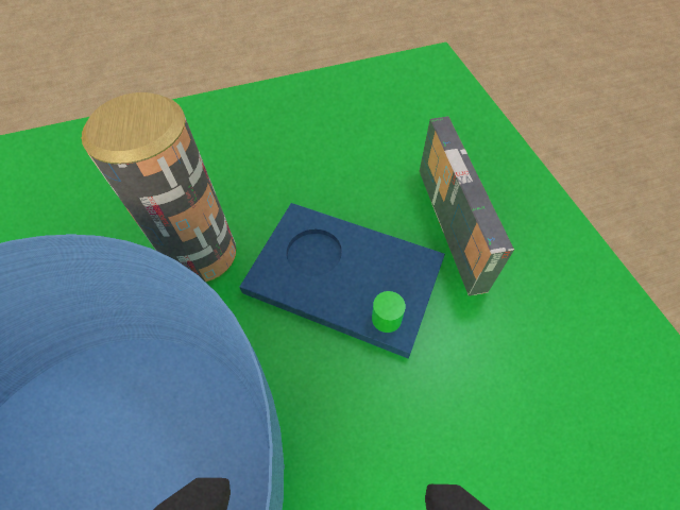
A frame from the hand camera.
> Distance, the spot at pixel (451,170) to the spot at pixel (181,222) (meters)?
0.187 meters
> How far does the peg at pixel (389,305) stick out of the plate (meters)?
0.021 meters
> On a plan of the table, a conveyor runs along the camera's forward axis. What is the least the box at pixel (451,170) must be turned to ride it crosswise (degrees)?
79 degrees
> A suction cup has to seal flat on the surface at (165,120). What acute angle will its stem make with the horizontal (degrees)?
90 degrees
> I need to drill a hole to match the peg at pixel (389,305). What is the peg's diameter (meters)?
0.021 meters
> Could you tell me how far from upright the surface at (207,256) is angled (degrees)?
0 degrees
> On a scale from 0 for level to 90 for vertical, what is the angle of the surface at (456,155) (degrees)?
0 degrees
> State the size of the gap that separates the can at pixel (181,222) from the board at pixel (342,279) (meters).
0.018 meters
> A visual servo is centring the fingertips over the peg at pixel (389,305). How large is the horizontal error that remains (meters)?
0.118 meters
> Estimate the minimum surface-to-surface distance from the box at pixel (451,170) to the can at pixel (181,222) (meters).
0.164 meters
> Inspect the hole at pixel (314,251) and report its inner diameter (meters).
0.042 meters
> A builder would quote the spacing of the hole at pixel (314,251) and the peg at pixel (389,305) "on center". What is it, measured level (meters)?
0.076 meters
